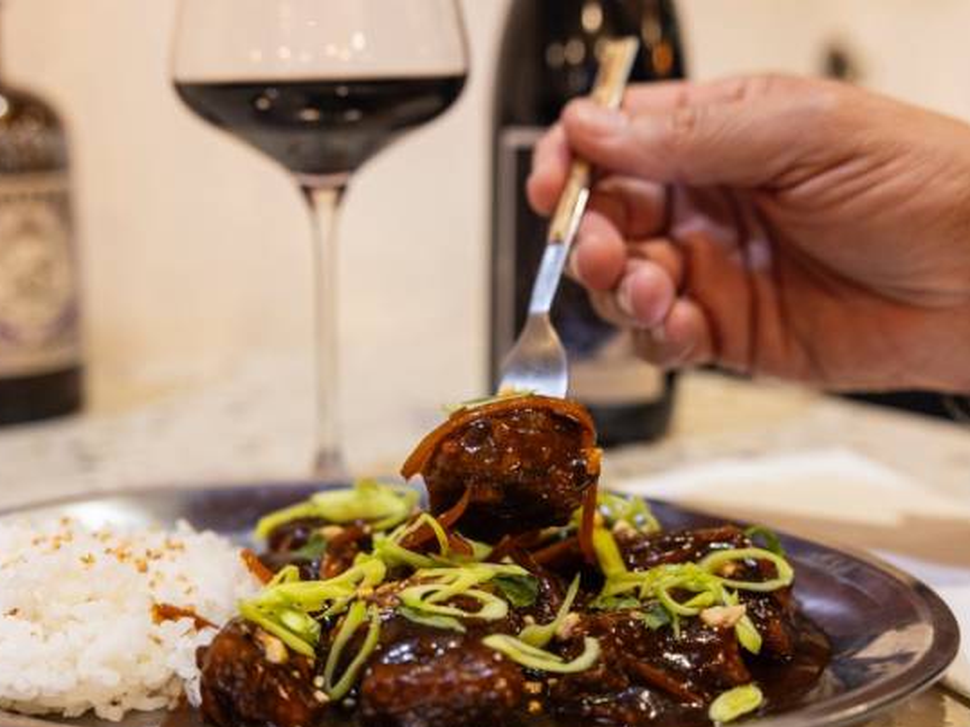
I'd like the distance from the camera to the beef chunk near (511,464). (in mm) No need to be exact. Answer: about 481 mm
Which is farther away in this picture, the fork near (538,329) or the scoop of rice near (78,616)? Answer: the fork
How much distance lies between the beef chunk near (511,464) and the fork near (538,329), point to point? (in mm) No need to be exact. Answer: about 106 mm
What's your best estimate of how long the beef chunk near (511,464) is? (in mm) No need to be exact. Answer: about 46 mm
